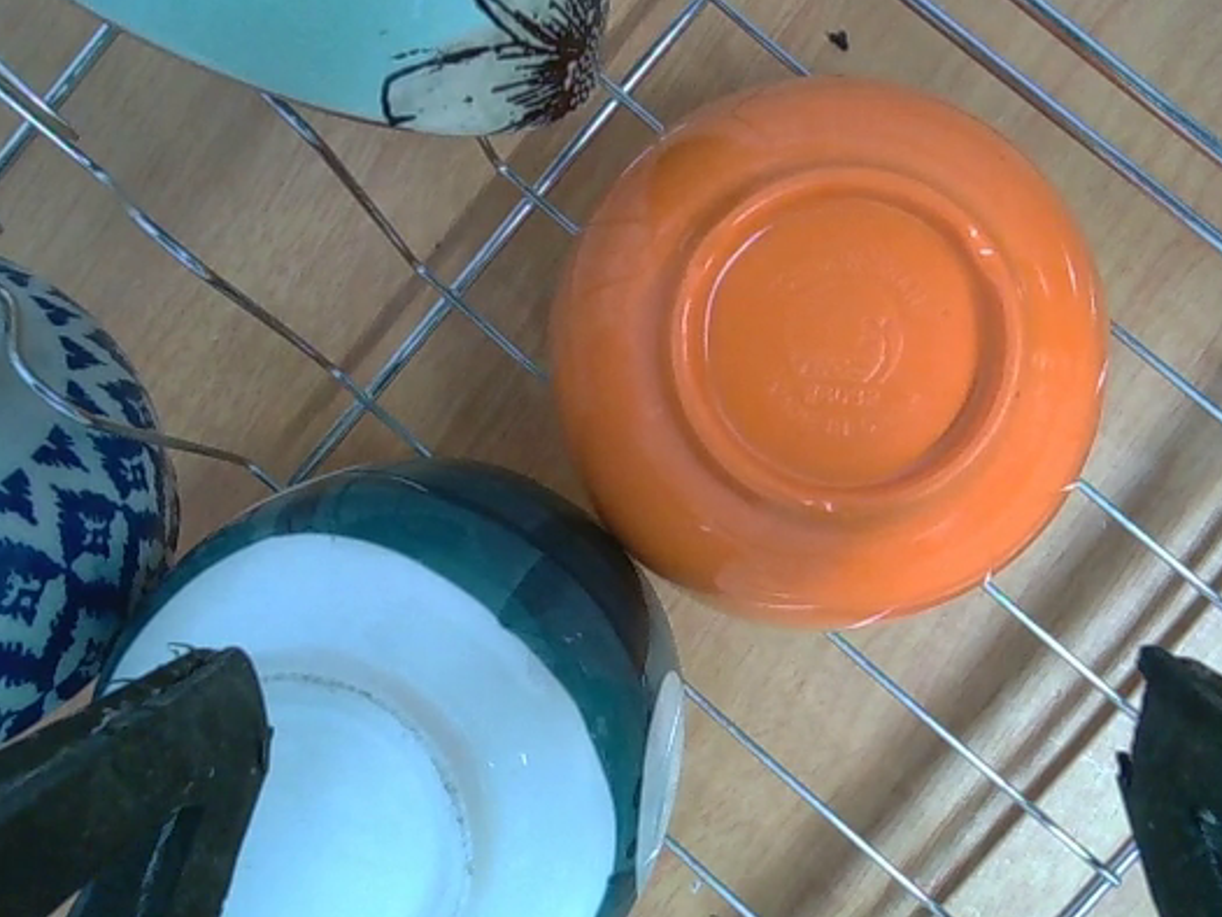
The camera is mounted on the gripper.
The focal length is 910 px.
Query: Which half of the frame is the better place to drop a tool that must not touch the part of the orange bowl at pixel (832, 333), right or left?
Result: left
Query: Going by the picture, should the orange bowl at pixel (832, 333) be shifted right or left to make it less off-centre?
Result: left
